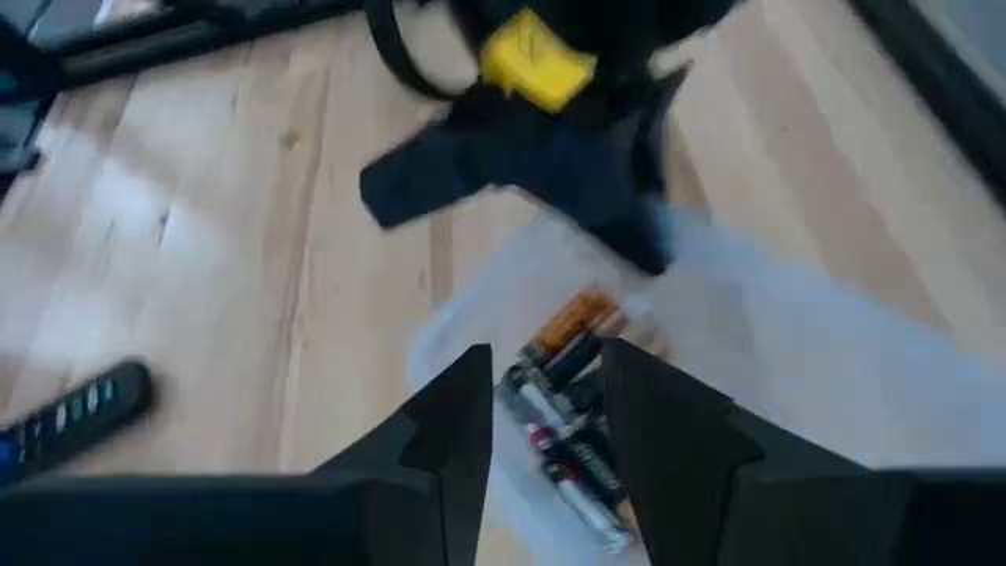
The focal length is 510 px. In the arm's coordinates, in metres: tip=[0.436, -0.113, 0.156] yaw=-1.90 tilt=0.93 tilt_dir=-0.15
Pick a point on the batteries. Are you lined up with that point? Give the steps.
Batteries: pixel (569, 412)
Where the gripper would land if lowered vertically: (594, 480)
Error right in the picture ≈ -0.008 m
Error up in the picture ≈ 0.028 m
Picture right, in the arm's axes = (cos(yaw), sin(yaw)) = (cos(-1.90), sin(-1.90)) = (-0.323, -0.946)
Picture up, in the arm's axes = (-sin(yaw), cos(yaw)) = (0.946, -0.323)
Move = error right * picture right + error up * picture up = -0.008 * (-0.323, -0.946) + 0.028 * (0.946, -0.323) = (0.029, -0.001) m
New position = tip + move = (0.436, -0.113) + (0.029, -0.001) = (0.465, -0.114) m
Distance to move = sqrt(0.029^2 + (-0.001)^2) = 0.029 m
Lined up (within 0.02 m)? 0.029 >= 0.02, so no
